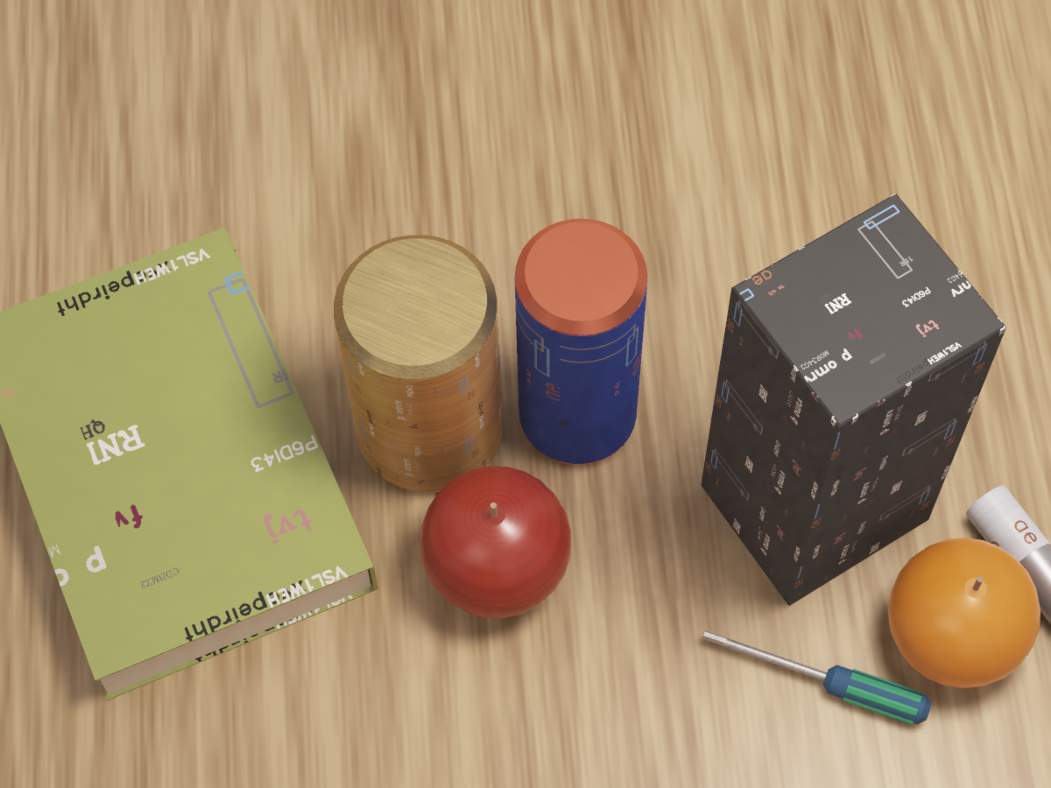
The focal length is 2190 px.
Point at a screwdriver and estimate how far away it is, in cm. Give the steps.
Position in the image: (849, 685)
Edges: (704, 635), (928, 712)
Apparent span = √((928 - 704)² + (712 - 635)²) = 237 px
True span ≈ 9.9 cm
Depth = focal length · true span / apparent span = 2190 · 9.9 / 237 = 91.5 cm
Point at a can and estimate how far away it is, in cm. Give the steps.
Position in the image: (579, 339)
Edges: (517, 341), (642, 341)
Apparent span = 642 - 517 = 125 px
True span ≈ 5.1 cm
Depth = focal length · true span / apparent span = 2190 · 5.1 / 125 = 89.4 cm
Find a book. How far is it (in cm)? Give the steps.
Position in the image: (172, 464)
Edges: (92, 277), (242, 643)
Apparent span = √((242 - 92)² + (643 - 277)²) = 396 px
True span ≈ 18.4 cm
Depth = focal length · true span / apparent span = 2190 · 18.4 / 396 = 101.8 cm
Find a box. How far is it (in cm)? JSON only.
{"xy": [844, 395], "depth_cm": 78.7}
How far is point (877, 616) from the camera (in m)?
0.95
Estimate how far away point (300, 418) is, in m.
0.96
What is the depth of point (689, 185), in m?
1.04
